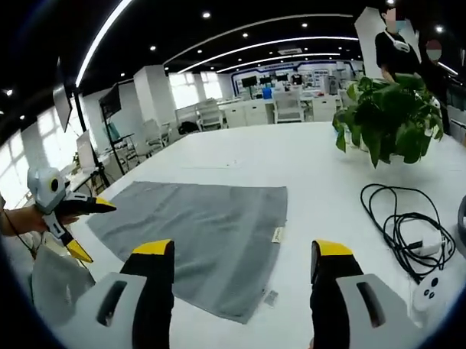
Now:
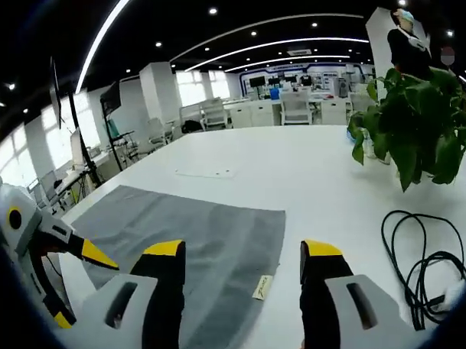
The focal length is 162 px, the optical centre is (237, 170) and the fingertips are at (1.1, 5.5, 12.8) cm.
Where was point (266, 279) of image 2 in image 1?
[280, 230]
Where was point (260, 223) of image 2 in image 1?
[268, 196]
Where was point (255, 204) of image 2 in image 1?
[263, 184]
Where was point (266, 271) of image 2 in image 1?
[278, 225]
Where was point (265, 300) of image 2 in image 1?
[281, 243]
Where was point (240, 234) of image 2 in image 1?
[254, 205]
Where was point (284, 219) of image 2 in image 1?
[286, 192]
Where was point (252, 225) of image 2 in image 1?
[262, 198]
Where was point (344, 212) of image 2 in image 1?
[331, 187]
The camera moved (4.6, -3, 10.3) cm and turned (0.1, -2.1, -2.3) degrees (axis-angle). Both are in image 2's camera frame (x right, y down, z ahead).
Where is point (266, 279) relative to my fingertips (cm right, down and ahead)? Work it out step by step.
Same point in image 1: (280, 230)
Lens distortion: too large to triangulate
Depth by eye ≈ 18.9 cm
Right of the camera ≈ 4.2 cm
Down from the camera ≈ 15.7 cm
Offset = (right, down, depth) − fingertips = (4.2, 15.7, 18.9) − (1.1, 5.5, 12.8) = (3.1, 10.2, 6.1) cm
Between the fingers? no
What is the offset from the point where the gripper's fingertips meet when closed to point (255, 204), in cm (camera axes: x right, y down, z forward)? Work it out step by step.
Same point in image 1: (263, 184)
Lens distortion: small
Without the rotation = (263, 184) rotated by (-0.1, 2.1, 2.3) degrees = (269, 186)
Disparity in y = 186 − 204 = -18 px
Pixels from centre = 186 − 170 = 16 px
Depth = (focal length × move down − pixels from centre × move ahead) ÷ disparity = (162 × (-3) − 16 × 10.3) ÷ (-18) = (-486 − 164.8) ÷ (-18) = -650.8 ÷ (-18) = 36.2 cm
Right of the camera ≈ 4.3 cm
Down from the camera ≈ 7.8 cm
Offset = (right, down, depth) − fingertips = (4.3, 7.8, 36.2) − (1.1, 5.5, 12.8) = (3.2, 2.3, 23.4) cm
Between the fingers? no
